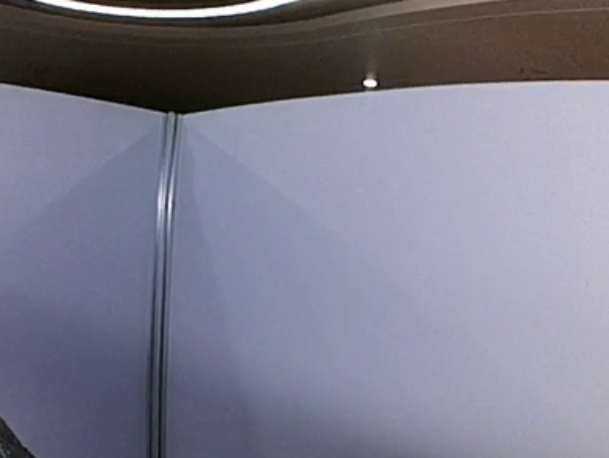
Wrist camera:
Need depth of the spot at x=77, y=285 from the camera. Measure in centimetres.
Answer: 95.7
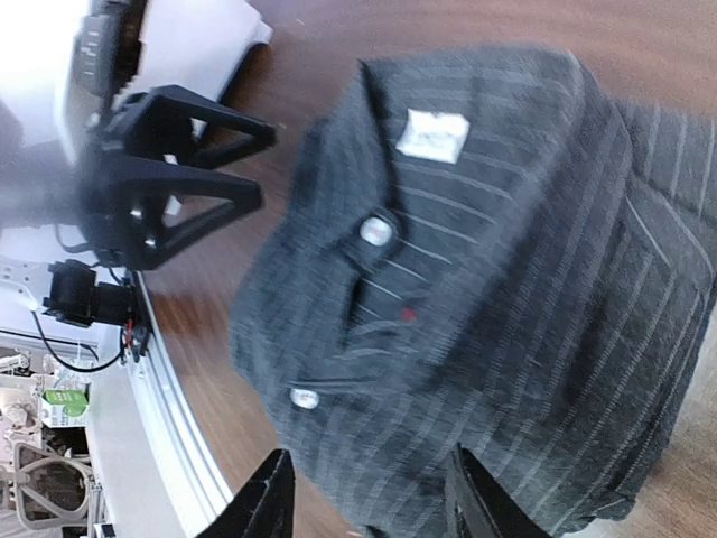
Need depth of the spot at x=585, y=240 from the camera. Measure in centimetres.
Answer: 11.1
